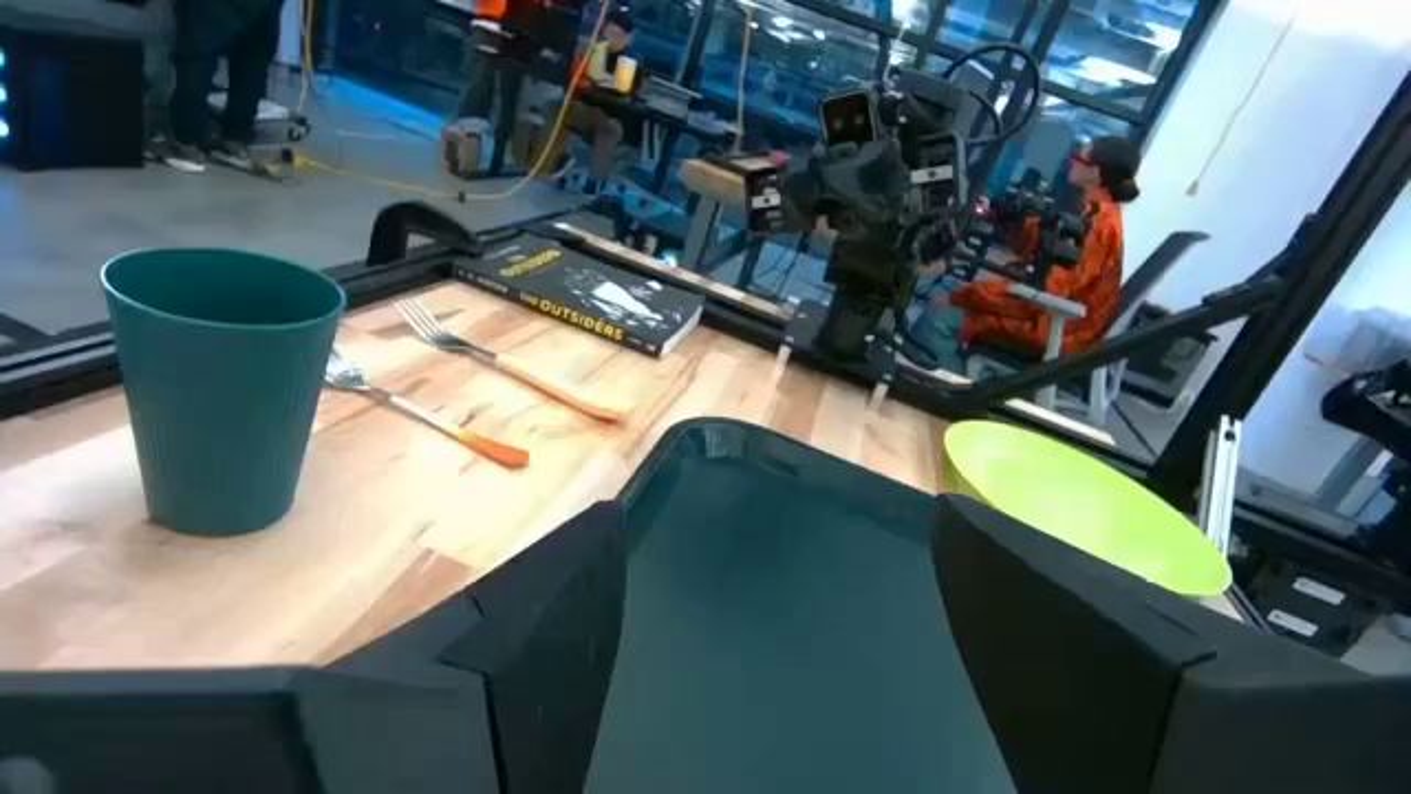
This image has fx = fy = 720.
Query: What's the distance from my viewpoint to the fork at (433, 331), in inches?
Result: The depth of the fork at (433, 331) is 21.5 inches.
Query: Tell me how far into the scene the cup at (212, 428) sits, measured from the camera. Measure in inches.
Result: The cup at (212, 428) lies at roughly 10.8 inches from the camera.
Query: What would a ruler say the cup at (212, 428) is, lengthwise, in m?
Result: The true length of the cup at (212, 428), not its pixel size, is 0.121 metres.
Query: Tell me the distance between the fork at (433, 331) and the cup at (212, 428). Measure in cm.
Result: The direct distance between the fork at (433, 331) and the cup at (212, 428) works out to 28.1 centimetres.
